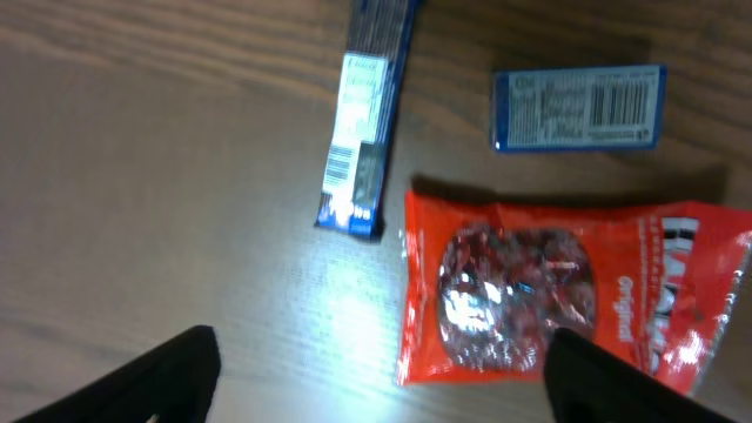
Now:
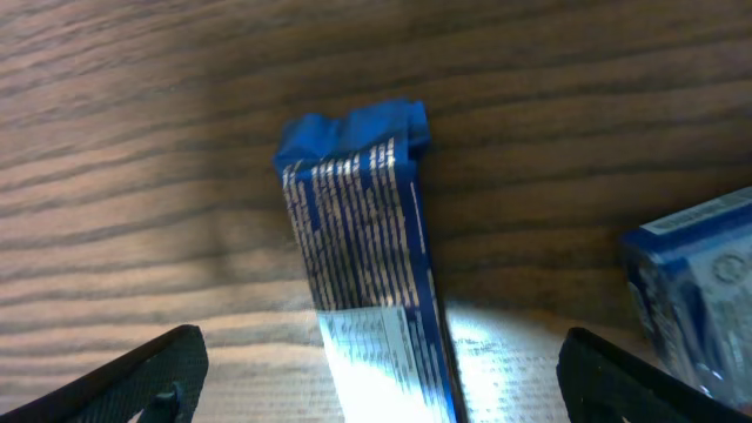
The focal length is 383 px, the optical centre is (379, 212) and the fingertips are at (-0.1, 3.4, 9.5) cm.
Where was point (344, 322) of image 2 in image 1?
[358, 60]
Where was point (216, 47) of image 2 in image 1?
out of view
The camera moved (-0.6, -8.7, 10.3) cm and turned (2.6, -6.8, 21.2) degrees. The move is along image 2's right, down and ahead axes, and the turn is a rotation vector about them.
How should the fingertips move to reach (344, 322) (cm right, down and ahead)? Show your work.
Same point in image 1: (358, 60)
Lens distortion: small
Corrected for the turn = (358, 60) rotated by (-2.6, 6.8, -21.2) degrees = (353, 90)
Disparity in y = 90 - 322 = -232 px
Pixels from centre = 90 - 212 = -122 px
Depth = (focal length * move down - pixels from centre * move ahead) / disparity = (383 * (-8.7) - (-122) * 10.3) / (-232) = (-3332.1 - (-1256.6)) / (-232) = -2075.5 / (-232) = 8.9 cm
Right of the camera = (x - centre x) * depth / focal length = (344 - 379) * 8.9 / 383 = -0.8 cm
Down from the camera = (y - centre y) * depth / focal length = (322 - 212) * 8.9 / 383 = 2.6 cm
Offset = (right, down, depth) - fingertips = (-0.8, 2.6, 8.9) - (-0.1, 3.4, 9.5) = (-0.7, -0.8, -0.6) cm
Would the fingertips close on that exact spot? yes
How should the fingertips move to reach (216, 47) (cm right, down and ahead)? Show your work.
Same point in image 1: out of view, so can't triangulate
Depth ~ 10.3 cm
Right of the camera = (x - centre x) * depth / focal length = (216 - 379) * 10.3 / 383 = -4.4 cm
Down from the camera = (y - centre y) * depth / focal length = (47 - 212) * 10.3 / 383 = -4.4 cm
Offset = (right, down, depth) - fingertips = (-4.4, -4.4, 10.3) - (-0.1, 3.4, 9.5) = (-4.3, -7.8, 0.8) cm
Would the fingertips close on that exact spot? no
